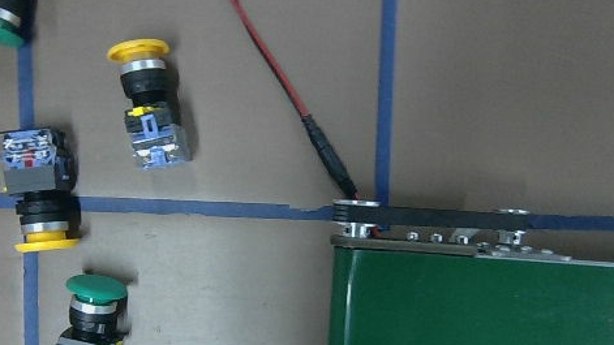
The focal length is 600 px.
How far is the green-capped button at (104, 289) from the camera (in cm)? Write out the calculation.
Actual span ≈ 3.7 cm
Opposite edges: (68, 289), (127, 289)
Apparent span = 127 − 68 = 59 px
Distance from the camera = focal length × actual span / apparent span = 600 × 3.7 / 59 = 37.6 cm
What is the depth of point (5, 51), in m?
0.400
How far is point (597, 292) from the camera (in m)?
0.346
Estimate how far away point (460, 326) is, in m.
0.347
